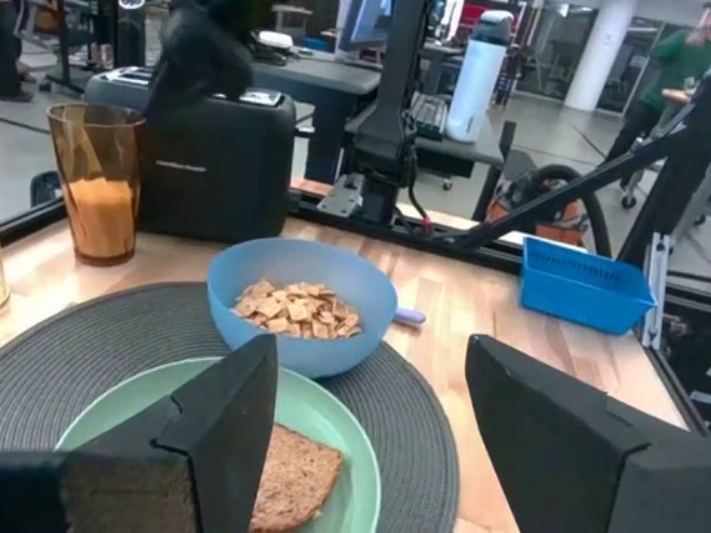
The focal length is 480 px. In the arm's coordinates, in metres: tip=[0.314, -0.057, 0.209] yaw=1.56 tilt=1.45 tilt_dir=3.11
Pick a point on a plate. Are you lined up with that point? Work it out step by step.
Plate: pixel (314, 413)
Where the gripper would land if lowered vertically: below the picture
Gap right in the picture ≈ 0.018 m
Gap up in the picture ≈ 0.183 m
Picture right, in the arm's axes = (cos(yaw), sin(yaw)) = (cos(1.56), sin(1.56)) = (0.011, 1.000)
Picture up, in the arm's axes = (-sin(yaw), cos(yaw)) = (-1.000, 0.011)
Move = gap right × picture right + gap up × picture up = 0.018 × (0.011, 1.000) + 0.183 × (-1.000, 0.011) = (-0.183, 0.020) m
Target = tip + move = (0.314, -0.057) + (-0.183, 0.020) = (0.131, -0.037) m
Distance to move = √((-0.183)² + 0.020²) = 0.184 m
Lined up (within 0.02 m)? 0.184 ≥ 0.02, so no
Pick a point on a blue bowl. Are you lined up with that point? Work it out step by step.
Blue bowl: pixel (288, 261)
Where the gripper would land if lowered vertically: below the picture
Gap right in the picture ≈ -0.022 m
Gap up in the picture ≈ 0.371 m
Picture right, in the arm's axes = (cos(yaw), sin(yaw)) = (cos(1.56), sin(1.56)) = (0.011, 1.000)
Picture up, in the arm's axes = (-sin(yaw), cos(yaw)) = (-1.000, 0.011)
Move = gap right × picture right + gap up × picture up = -0.022 × (0.011, 1.000) + 0.371 × (-1.000, 0.011) = (-0.371, -0.018) m
Target = tip + move = (0.314, -0.057) + (-0.371, -0.018) = (-0.057, -0.075) m
Distance to move = √((-0.371)² + (-0.018)²) = 0.371 m
Lined up (within 0.02 m)? 0.371 ≥ 0.02, so no
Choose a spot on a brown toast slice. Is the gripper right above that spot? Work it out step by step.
Brown toast slice: pixel (304, 464)
Where the gripper would land if lowered vertically: below the picture
Gap right in the picture ≈ 0.013 m
Gap up in the picture ≈ 0.135 m
Picture right, in the arm's axes = (cos(yaw), sin(yaw)) = (cos(1.56), sin(1.56)) = (0.011, 1.000)
Picture up, in the arm's axes = (-sin(yaw), cos(yaw)) = (-1.000, 0.011)
Move = gap right × picture right + gap up × picture up = 0.013 × (0.011, 1.000) + 0.135 × (-1.000, 0.011) = (-0.135, 0.014) m
Target = tip + move = (0.314, -0.057) + (-0.135, 0.014) = (0.179, -0.043) m
Distance to move = √((-0.135)² + 0.014²) = 0.136 m
Lined up (within 0.02 m)? 0.136 ≥ 0.02, so no
